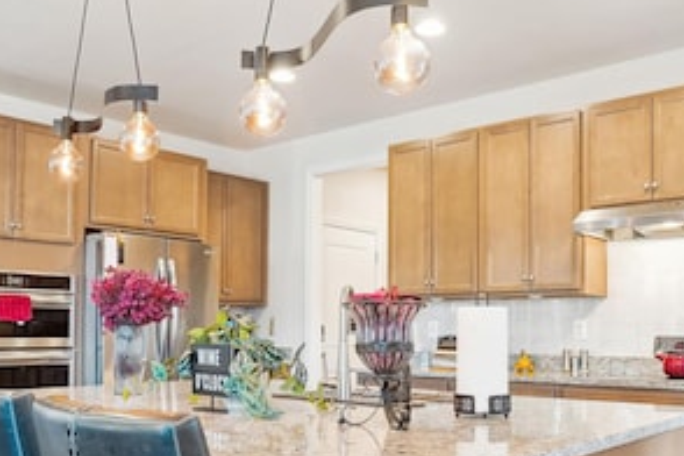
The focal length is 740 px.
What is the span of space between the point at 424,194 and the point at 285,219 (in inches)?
66.4

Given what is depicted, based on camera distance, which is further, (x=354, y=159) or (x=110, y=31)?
(x=354, y=159)

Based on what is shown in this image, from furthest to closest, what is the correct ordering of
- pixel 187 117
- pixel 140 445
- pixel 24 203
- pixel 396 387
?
pixel 187 117, pixel 24 203, pixel 396 387, pixel 140 445

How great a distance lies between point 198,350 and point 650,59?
11.3 ft

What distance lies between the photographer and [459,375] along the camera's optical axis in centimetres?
204

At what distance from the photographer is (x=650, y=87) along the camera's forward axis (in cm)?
445

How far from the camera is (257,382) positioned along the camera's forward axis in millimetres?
2043

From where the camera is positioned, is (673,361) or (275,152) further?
(275,152)

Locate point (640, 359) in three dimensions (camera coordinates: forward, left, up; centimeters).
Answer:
(431, -179, -79)

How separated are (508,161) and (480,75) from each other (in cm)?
57

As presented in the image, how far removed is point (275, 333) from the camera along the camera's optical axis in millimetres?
6282

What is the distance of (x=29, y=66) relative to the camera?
4723mm

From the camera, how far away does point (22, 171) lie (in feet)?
15.8

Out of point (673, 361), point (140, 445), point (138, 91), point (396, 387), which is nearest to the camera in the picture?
point (140, 445)

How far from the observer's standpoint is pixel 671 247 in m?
4.31

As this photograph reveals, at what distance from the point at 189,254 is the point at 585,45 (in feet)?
10.1

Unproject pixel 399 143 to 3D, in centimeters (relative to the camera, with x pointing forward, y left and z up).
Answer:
(550, -42, 59)

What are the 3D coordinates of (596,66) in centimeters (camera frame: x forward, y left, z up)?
(465, -156, 96)

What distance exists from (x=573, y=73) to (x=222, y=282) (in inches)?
124

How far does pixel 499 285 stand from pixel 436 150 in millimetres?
1060

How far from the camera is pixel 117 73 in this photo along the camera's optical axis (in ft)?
15.9

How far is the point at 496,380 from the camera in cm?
200

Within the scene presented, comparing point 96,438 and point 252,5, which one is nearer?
point 96,438
